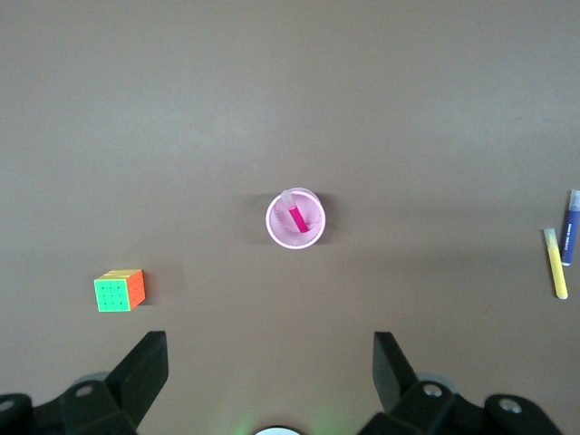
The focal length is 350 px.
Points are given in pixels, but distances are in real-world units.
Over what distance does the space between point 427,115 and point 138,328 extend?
0.663 meters

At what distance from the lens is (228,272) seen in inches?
25.76

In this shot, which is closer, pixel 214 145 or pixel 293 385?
pixel 214 145

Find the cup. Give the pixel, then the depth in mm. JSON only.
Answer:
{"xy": [275, 231], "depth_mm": 559}

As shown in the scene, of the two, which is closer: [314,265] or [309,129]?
[309,129]

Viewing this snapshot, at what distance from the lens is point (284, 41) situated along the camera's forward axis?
0.582 meters

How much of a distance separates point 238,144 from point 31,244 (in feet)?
1.470

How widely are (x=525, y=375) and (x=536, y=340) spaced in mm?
72

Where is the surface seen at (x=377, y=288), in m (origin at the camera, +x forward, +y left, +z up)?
(0.642, -0.155, -0.123)

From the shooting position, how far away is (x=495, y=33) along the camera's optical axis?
560mm

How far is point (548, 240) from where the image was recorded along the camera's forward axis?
1.979 feet

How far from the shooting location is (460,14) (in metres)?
0.558

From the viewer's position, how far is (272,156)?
2.017ft

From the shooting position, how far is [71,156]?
63.6cm

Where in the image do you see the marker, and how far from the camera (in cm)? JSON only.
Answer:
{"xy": [295, 215], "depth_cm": 55.7}

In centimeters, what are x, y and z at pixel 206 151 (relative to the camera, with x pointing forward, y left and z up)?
(62.0, 15.3, 12.3)

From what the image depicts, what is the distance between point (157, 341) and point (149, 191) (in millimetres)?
550

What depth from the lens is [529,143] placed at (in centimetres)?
58.4

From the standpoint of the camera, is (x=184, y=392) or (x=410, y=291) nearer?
(x=410, y=291)
